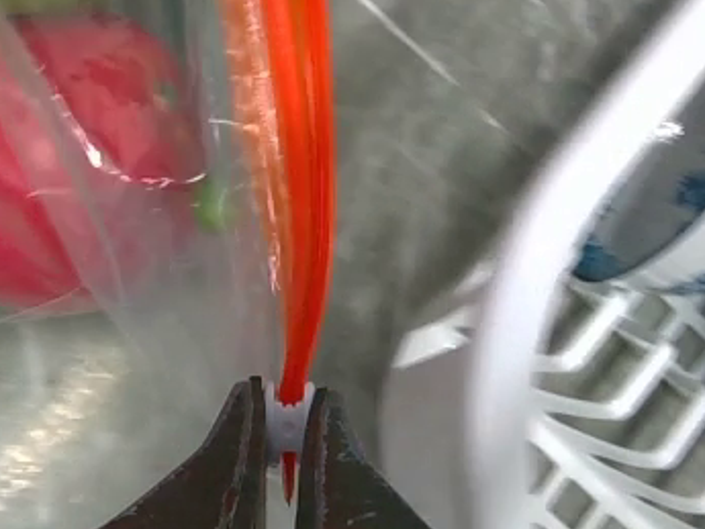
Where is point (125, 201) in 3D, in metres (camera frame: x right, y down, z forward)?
(-0.064, -0.018, 0.224)

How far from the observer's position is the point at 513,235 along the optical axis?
0.476 feet

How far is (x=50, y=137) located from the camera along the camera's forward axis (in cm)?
21.0

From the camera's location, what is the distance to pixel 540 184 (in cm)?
14.9

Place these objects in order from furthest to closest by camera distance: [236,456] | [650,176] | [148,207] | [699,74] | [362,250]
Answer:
[362,250] > [650,176] > [148,207] > [699,74] > [236,456]

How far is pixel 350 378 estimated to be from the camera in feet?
0.977

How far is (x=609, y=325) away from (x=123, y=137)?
6.56 inches

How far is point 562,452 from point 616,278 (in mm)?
87

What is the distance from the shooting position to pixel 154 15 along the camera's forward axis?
0.719 feet

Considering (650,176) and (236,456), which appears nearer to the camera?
(236,456)

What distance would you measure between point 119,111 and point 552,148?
0.610ft

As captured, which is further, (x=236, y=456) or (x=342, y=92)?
(x=342, y=92)

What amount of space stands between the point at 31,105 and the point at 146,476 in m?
0.134

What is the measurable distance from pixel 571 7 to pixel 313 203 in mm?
242

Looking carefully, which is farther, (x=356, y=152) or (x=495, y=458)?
(x=356, y=152)

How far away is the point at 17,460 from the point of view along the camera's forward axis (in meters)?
0.266

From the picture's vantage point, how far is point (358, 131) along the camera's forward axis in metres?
0.314

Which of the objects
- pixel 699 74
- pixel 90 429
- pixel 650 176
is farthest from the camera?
pixel 90 429

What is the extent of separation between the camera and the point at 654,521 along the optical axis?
30.8 centimetres

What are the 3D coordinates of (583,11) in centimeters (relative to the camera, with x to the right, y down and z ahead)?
(9.7, -10.7, 34.6)

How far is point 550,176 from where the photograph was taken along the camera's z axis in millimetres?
148

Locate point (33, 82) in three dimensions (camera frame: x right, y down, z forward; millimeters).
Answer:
(-84, -48, 210)
